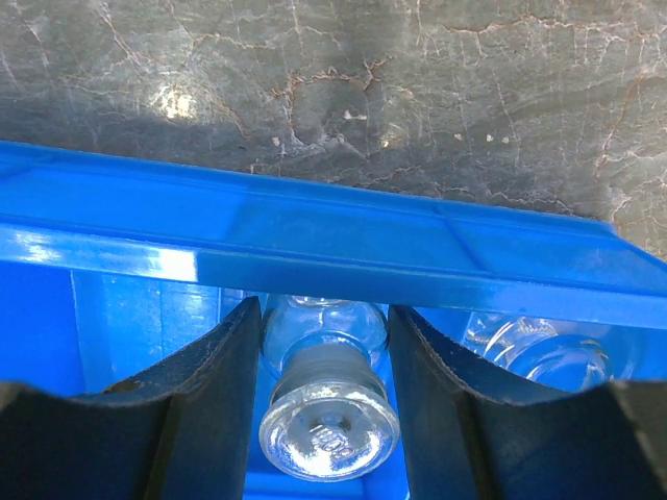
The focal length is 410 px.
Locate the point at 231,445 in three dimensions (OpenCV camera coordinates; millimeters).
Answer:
(-23, 44, 91)

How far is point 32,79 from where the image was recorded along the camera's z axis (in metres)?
0.157

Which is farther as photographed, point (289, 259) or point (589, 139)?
point (589, 139)

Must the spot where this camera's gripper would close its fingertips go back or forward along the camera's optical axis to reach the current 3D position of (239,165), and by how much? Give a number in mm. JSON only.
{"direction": "forward", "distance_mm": 25}

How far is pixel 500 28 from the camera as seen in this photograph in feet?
0.507

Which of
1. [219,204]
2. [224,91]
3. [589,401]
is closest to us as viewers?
[589,401]

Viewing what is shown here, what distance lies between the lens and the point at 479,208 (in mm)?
177

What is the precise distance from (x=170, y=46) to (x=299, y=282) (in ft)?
0.370

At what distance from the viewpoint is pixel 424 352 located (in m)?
0.094

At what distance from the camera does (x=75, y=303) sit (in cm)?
19.3

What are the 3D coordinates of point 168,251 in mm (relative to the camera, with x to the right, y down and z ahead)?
(-39, 0, 96)

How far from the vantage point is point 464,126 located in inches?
6.67

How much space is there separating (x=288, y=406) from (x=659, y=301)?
0.103m

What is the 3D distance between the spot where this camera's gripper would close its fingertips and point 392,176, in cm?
6.7

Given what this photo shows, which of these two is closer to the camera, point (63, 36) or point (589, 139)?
point (63, 36)

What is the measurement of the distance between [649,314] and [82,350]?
0.772 ft

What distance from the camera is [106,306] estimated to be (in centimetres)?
19.6

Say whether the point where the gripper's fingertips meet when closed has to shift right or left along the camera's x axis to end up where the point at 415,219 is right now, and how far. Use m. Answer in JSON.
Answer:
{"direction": "right", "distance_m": 0.033}

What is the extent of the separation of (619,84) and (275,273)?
0.534 feet

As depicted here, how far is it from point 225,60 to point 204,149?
36 millimetres

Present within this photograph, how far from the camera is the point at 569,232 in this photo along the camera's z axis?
165 mm

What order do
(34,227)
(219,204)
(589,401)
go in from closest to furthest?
1. (589,401)
2. (34,227)
3. (219,204)

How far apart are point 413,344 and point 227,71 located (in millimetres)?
125

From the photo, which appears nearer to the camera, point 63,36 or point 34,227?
point 34,227

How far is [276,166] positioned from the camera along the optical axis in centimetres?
17.4

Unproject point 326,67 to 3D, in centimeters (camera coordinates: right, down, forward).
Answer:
(-0.2, -7.2, 15.9)

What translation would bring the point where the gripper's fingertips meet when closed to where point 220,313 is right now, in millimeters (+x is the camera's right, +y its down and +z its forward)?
(-53, 10, 51)
